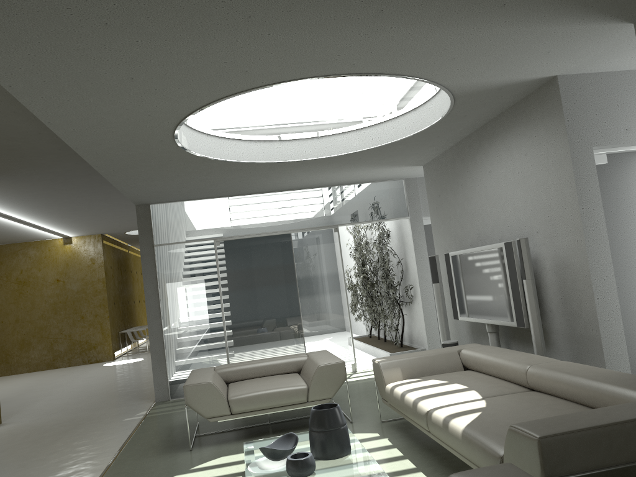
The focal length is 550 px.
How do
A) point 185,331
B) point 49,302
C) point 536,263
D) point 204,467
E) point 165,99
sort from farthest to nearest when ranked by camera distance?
point 49,302 > point 185,331 > point 536,263 > point 204,467 > point 165,99

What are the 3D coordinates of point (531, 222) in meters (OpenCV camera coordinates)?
(1.92, -0.15, 4.96)

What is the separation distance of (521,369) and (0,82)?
378 cm

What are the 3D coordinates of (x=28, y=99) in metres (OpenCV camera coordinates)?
(-1.83, -0.88, 3.48)

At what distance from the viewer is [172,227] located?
769 cm

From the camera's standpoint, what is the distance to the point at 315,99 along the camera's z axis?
5.01 meters

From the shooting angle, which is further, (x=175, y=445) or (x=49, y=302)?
(x=49, y=302)

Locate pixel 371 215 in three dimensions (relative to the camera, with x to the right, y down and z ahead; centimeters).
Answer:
(79, -34, 813)

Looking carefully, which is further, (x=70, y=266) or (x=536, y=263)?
(x=70, y=266)

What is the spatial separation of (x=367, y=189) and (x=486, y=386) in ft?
15.0

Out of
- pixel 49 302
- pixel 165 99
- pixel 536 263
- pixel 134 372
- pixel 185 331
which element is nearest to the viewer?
pixel 165 99

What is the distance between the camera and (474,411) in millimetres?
3335

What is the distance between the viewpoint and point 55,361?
13.9 metres

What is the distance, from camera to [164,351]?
24.6 feet

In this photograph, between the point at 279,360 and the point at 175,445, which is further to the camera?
the point at 279,360

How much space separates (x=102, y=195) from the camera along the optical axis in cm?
960

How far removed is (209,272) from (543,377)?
5.12 meters

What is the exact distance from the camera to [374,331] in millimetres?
11158

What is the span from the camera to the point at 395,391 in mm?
4330

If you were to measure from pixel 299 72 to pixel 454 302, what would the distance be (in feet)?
12.0

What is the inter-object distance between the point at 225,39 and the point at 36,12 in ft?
3.04

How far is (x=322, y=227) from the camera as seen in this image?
313 inches

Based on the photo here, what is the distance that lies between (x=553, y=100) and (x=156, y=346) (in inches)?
225
